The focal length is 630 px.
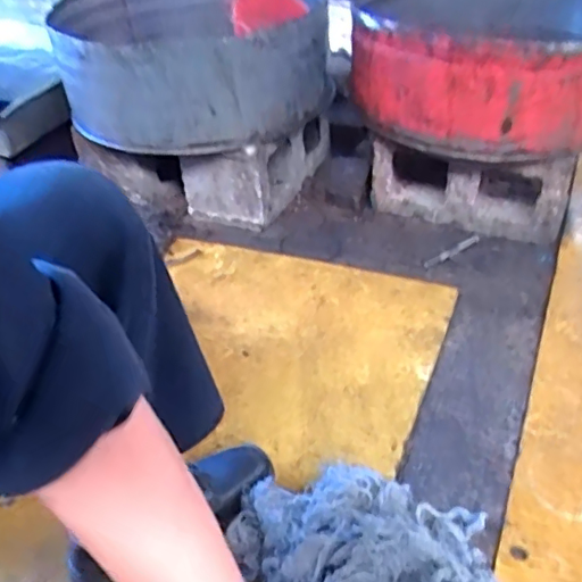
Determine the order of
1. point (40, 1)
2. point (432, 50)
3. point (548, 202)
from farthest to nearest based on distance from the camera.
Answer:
point (40, 1) → point (548, 202) → point (432, 50)

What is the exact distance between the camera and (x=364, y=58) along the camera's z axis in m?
1.238

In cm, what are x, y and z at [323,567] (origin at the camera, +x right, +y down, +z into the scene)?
(3.4, 29.3, 64.9)

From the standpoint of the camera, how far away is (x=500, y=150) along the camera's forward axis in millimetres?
1107

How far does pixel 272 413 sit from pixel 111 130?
65.5 cm

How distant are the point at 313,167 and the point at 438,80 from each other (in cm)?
45.8

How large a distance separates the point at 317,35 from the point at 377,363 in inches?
26.41

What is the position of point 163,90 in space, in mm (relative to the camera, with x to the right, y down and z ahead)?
(-225, -353, 1166)

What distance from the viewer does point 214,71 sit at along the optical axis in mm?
1194

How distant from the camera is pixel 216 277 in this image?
121.4cm

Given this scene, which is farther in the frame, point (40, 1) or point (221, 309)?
point (40, 1)

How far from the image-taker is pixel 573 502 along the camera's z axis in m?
0.764

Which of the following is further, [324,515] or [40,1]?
[40,1]

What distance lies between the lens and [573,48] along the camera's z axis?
1010 mm

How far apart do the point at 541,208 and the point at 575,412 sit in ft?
1.609

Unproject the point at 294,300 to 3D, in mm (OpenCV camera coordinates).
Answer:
(8, 18, 1150)

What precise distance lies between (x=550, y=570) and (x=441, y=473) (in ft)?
0.606

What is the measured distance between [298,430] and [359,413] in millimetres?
94

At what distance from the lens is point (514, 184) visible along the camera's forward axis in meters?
1.372

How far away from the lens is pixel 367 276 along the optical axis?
46.31 inches

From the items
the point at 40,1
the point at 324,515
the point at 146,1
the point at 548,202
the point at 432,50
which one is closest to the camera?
the point at 324,515

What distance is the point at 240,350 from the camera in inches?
41.77

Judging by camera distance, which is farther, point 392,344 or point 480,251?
point 480,251
